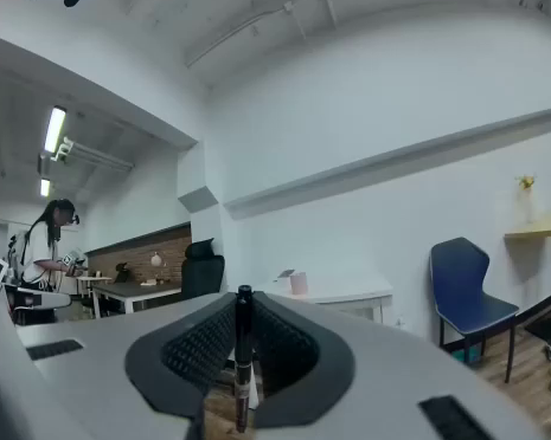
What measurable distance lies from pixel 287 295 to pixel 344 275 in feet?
1.96

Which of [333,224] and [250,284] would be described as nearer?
[333,224]

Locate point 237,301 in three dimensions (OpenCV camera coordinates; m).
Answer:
(-0.023, 0.052, 0.107)

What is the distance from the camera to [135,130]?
227.1 centimetres

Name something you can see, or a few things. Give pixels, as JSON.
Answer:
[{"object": "marker", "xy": [243, 375]}]

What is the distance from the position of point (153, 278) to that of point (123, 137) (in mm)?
2534

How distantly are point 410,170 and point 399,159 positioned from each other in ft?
0.39

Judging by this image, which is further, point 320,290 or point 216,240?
point 216,240

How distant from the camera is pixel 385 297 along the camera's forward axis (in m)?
0.68

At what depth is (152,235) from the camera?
88.89 inches

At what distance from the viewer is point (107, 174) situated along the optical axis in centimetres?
306.0

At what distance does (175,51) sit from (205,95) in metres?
0.69

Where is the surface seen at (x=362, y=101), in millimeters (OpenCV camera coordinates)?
(706, -909, 1185)

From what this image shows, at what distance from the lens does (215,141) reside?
1734mm

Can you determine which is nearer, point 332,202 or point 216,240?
point 332,202

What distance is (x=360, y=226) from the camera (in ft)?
4.18

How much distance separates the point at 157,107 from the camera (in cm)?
116.4

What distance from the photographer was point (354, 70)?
1220 millimetres
